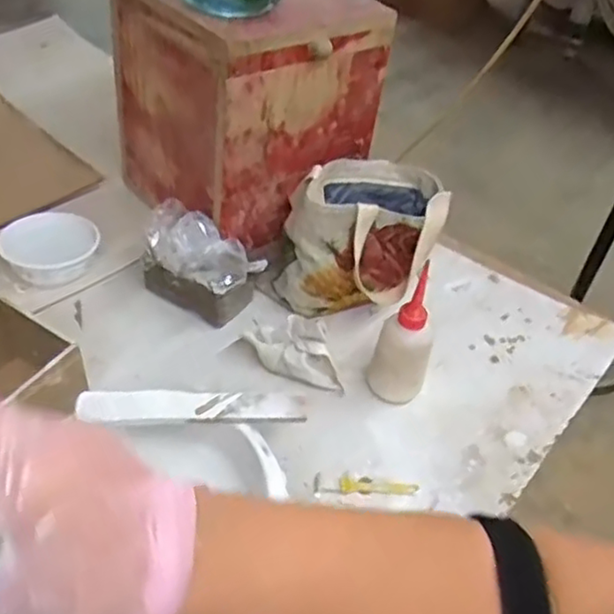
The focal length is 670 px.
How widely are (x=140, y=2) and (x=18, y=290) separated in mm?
372

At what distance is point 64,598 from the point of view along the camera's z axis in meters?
0.23

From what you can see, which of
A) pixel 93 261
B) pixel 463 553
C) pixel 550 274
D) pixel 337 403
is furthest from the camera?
pixel 550 274

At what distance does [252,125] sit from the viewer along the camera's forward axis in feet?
2.50

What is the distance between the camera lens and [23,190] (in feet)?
3.05

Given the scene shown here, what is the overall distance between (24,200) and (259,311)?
361 mm

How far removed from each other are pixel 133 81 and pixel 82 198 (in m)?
0.19

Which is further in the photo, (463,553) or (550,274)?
(550,274)

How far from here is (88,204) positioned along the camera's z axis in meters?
0.95

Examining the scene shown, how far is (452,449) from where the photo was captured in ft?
2.35

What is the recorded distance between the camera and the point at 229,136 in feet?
2.47

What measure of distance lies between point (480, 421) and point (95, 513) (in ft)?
1.84

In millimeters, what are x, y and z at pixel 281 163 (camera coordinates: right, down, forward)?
(-32, -177, 828)

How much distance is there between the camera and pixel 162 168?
34.74 inches

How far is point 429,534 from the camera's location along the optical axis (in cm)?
29.1

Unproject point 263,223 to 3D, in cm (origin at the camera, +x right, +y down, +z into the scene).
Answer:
(-5.6, -10.9, 87.4)

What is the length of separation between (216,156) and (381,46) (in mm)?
252

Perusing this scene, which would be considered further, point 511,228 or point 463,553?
point 511,228

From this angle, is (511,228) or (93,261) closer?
(93,261)

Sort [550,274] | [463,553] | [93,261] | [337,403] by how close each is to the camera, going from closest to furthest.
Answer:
[463,553], [337,403], [93,261], [550,274]

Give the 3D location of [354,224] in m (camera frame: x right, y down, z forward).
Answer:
(0.055, -0.094, 0.765)

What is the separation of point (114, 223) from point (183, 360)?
0.27m

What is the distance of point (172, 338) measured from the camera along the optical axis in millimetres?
789
